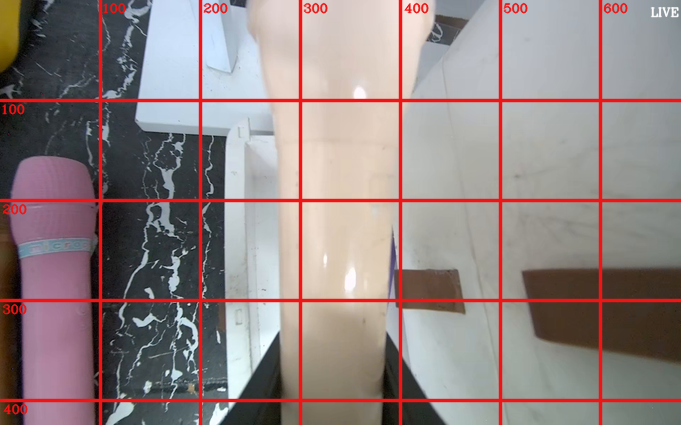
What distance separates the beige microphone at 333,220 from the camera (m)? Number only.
0.062
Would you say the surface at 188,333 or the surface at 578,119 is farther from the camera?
surface at 188,333
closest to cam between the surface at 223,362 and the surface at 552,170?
surface at 552,170
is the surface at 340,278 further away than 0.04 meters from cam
yes
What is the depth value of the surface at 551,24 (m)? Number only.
0.076
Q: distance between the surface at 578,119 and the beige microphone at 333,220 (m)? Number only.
0.078
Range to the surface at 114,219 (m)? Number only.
0.215
